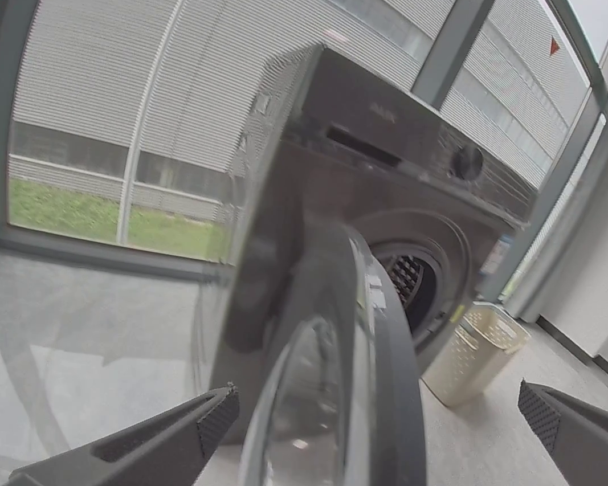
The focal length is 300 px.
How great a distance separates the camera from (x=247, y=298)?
445 millimetres

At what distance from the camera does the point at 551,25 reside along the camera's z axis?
1.04m

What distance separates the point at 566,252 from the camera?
180.5cm

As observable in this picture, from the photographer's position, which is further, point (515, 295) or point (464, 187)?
point (515, 295)

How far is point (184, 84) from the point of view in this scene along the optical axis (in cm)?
90.3

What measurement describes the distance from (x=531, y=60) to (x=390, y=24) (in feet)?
3.01

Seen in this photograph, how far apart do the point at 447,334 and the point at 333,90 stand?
650mm

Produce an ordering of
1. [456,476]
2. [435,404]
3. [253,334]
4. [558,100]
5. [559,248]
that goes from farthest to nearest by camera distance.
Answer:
1. [559,248]
2. [558,100]
3. [435,404]
4. [456,476]
5. [253,334]

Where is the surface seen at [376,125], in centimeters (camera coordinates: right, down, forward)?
(8.8, -15.1, 35.5)

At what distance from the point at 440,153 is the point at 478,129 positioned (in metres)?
1.18

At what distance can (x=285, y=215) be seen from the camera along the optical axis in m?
0.40

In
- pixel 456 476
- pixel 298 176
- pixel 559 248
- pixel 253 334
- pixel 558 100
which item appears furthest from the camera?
pixel 559 248

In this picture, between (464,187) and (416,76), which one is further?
(416,76)

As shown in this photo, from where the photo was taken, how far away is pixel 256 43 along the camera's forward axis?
0.89m

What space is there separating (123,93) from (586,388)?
2.98 metres

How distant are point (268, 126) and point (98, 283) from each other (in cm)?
95.5

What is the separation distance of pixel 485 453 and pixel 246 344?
99.2 centimetres

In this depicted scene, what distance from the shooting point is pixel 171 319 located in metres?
0.98

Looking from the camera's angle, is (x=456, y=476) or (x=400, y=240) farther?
(x=456, y=476)

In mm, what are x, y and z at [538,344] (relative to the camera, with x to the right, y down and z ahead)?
(1747, 807, 1738)

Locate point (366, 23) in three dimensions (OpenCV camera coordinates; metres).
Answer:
(0.197, -0.825, 0.934)

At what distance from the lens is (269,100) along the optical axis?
447 mm

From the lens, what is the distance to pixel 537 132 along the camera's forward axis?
4.700 feet
